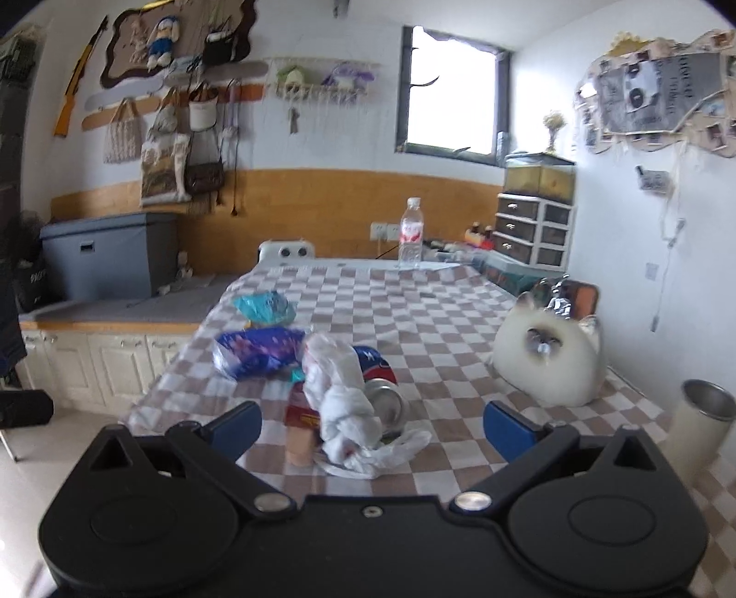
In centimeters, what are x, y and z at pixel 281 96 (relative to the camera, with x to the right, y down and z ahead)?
(-45.9, -108.5, 136.0)

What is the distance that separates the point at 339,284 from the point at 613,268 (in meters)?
0.980

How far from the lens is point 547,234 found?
123.0 cm

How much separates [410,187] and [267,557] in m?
1.749

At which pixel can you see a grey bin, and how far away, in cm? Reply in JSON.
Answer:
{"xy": [108, 253], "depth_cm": 115.6}

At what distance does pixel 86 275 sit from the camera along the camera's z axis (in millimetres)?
1161

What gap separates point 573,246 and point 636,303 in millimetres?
420

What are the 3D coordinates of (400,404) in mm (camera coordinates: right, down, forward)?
(23, 80, 320)

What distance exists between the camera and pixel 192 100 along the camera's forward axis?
124.4 centimetres

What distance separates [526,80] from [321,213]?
1.350 metres

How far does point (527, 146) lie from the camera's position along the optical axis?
1492 millimetres

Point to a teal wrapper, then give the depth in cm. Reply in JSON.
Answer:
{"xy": [265, 307], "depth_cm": 50.8}

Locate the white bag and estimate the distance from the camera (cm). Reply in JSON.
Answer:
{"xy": [343, 396], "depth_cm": 27.2}

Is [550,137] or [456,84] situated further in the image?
[456,84]

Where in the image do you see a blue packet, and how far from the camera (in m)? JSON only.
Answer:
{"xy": [258, 350], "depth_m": 0.403}

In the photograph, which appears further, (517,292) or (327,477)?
(517,292)

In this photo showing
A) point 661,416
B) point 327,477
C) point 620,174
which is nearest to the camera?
point 327,477

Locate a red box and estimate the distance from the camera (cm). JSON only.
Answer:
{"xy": [299, 412], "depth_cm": 29.9}

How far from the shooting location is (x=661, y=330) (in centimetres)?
80.4

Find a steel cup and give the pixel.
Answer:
[699, 426]

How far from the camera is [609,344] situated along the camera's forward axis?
1.042m

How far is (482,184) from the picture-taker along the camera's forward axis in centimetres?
167.6

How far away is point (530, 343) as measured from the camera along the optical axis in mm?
405
